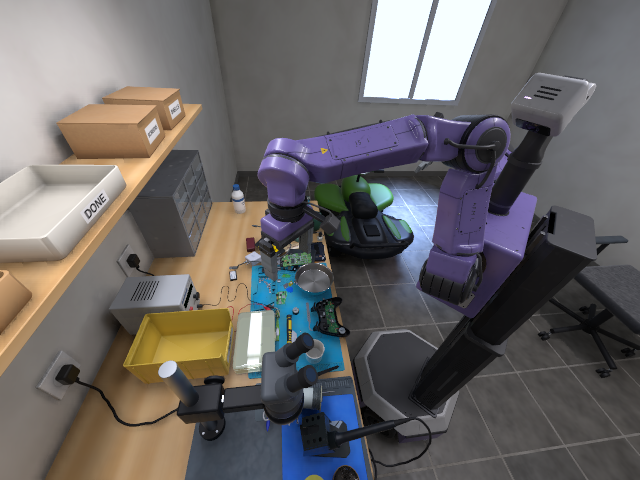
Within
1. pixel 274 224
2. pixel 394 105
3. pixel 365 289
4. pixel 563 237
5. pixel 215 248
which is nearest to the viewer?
pixel 274 224

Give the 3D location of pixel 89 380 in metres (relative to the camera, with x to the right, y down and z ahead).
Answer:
(-0.639, 0.390, 0.713)

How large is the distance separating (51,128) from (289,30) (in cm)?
234.3

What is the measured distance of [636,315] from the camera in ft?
4.417

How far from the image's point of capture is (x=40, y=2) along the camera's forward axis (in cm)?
60.6

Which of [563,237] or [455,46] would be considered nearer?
[563,237]

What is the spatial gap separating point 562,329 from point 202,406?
218.2 cm

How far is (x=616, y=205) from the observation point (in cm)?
210.0

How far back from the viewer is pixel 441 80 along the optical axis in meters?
2.707

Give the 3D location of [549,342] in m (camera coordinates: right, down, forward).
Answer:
(1.538, 0.687, 1.722)

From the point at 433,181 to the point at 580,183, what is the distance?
1.374 m

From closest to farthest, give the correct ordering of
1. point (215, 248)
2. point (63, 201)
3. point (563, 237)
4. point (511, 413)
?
point (63, 201)
point (563, 237)
point (215, 248)
point (511, 413)

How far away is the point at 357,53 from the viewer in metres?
2.467

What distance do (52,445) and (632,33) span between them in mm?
3900

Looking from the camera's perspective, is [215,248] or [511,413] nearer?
[215,248]

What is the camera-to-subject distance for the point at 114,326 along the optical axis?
2.699 feet

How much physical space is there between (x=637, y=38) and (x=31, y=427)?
3.840 m

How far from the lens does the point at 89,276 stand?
0.726 metres

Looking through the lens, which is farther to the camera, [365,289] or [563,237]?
[365,289]

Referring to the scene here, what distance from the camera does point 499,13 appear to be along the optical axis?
239.6 cm

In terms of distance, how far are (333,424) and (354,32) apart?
2936mm

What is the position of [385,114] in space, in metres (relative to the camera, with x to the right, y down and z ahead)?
(0.733, -1.405, 2.876)

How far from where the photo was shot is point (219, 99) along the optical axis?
7.666 ft
